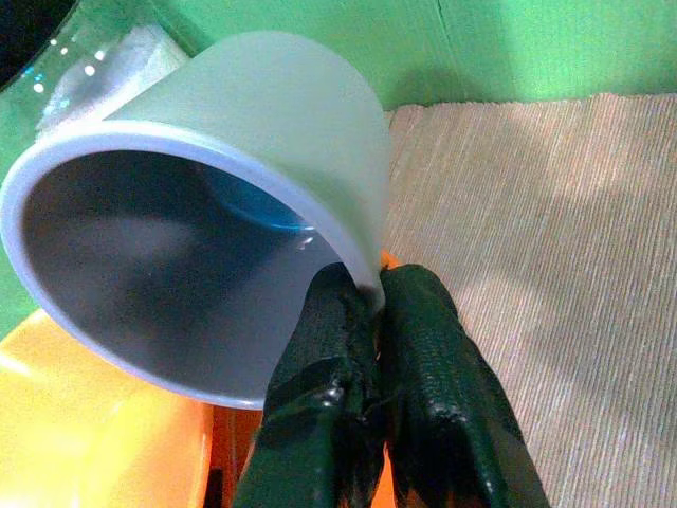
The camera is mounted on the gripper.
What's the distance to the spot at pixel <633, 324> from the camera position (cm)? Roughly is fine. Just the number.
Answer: 16
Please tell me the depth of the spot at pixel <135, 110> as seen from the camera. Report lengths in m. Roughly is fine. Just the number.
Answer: 0.07
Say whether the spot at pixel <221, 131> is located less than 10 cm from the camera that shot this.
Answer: yes
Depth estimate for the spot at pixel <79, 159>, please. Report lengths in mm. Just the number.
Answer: 78
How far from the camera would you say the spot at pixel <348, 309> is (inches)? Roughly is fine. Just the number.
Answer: 3
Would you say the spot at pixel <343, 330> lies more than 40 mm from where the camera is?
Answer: yes
